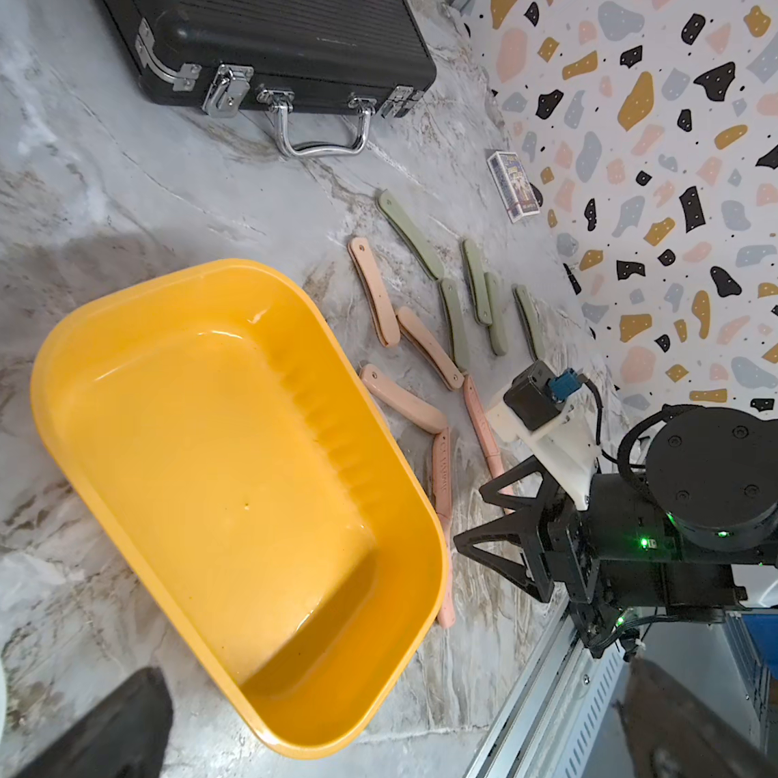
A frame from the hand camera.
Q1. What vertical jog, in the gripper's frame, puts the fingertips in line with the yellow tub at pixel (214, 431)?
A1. Down by 4.7 centimeters

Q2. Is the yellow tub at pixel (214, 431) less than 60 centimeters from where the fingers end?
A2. Yep

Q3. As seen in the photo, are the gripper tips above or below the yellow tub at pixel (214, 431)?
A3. Below

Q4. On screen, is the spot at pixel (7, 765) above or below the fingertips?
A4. Below

